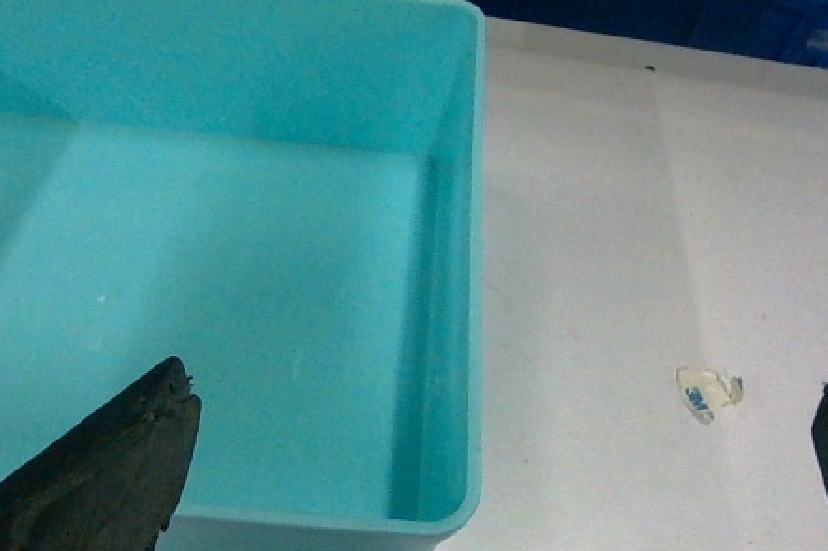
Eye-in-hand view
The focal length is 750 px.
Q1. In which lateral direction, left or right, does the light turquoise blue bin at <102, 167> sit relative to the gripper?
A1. Left

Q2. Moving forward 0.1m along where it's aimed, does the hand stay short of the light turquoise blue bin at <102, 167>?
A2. Yes

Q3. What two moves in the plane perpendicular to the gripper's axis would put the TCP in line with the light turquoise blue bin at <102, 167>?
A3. Left by 0.190m, then down by 0.106m

